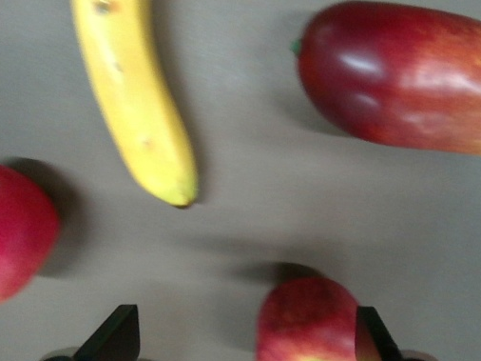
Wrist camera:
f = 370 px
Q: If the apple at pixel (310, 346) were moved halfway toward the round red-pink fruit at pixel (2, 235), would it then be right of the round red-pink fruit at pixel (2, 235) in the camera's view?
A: yes
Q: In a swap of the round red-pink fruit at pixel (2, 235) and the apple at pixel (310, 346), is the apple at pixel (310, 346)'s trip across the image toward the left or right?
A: left
